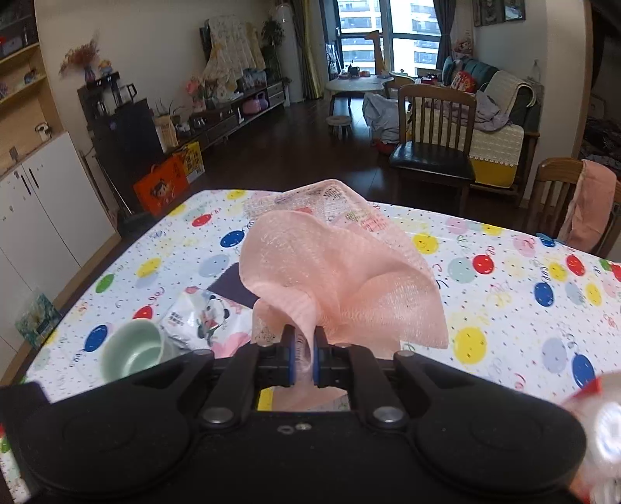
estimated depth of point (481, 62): 6.6 feet
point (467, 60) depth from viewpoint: 8.4 feet
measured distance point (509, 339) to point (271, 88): 13.6 feet
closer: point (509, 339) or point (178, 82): Point (509, 339)
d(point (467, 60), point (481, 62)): 2.5 feet
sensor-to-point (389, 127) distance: 6.8 feet
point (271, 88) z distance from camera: 11.4 feet
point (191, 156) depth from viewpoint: 7.6 feet
